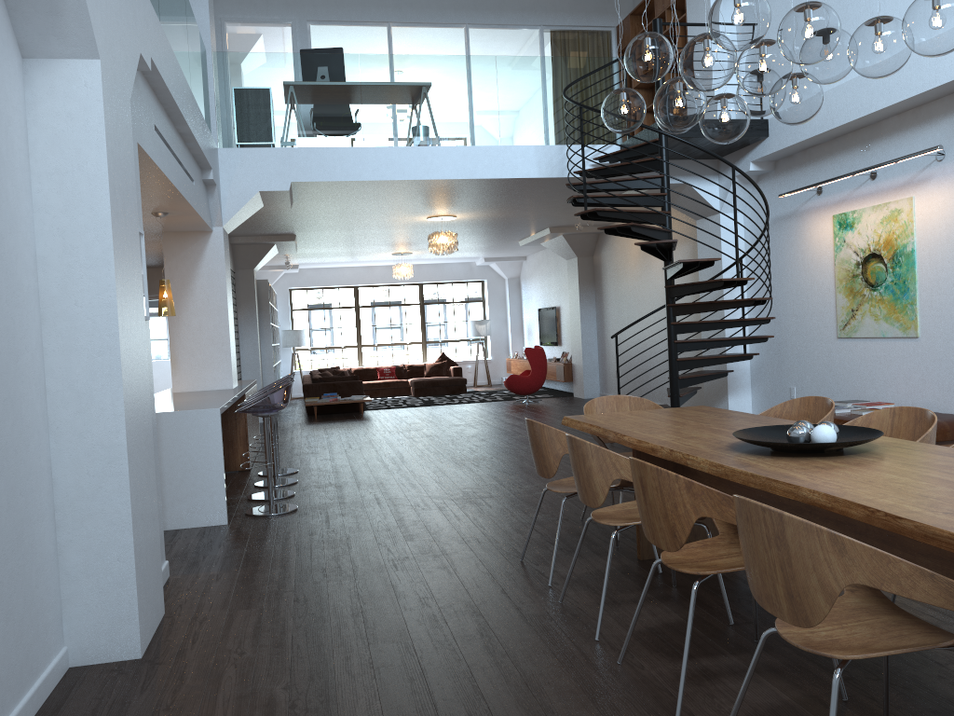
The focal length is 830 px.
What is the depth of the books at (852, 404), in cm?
759.3
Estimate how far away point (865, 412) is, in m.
6.906
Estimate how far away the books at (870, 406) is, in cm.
727.7
